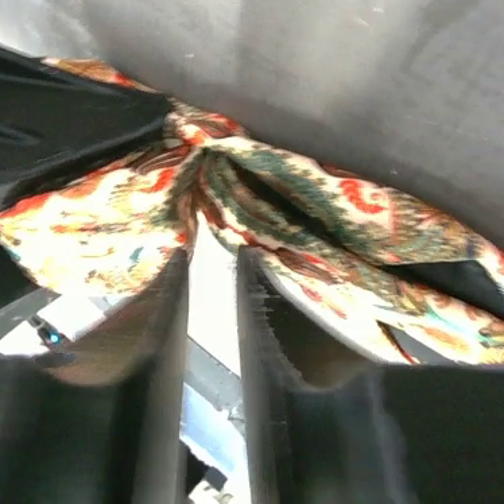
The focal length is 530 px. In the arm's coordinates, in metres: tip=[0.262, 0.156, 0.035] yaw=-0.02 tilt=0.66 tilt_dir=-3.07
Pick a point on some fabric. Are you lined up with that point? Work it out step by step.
Fabric: pixel (326, 228)
Spot straight below the gripper: (228, 238)
Error right in the picture ≈ 0.025 m
Error up in the picture ≈ 0.022 m
Picture right, in the arm's axes = (cos(yaw), sin(yaw)) = (cos(-0.02), sin(-0.02)) = (1.000, -0.020)
Picture up, in the arm's axes = (-sin(yaw), cos(yaw)) = (0.020, 1.000)
Move = error right · picture right + error up · picture up = 0.025 · (1.000, -0.020) + 0.022 · (0.020, 1.000) = (0.025, 0.021) m
New position = tip + move = (0.262, 0.156) + (0.025, 0.021) = (0.287, 0.177) m
Distance to move = √(0.025² + 0.021²) = 0.033 m
Lined up (within 0.02 m)? 0.033 ≥ 0.02, so no
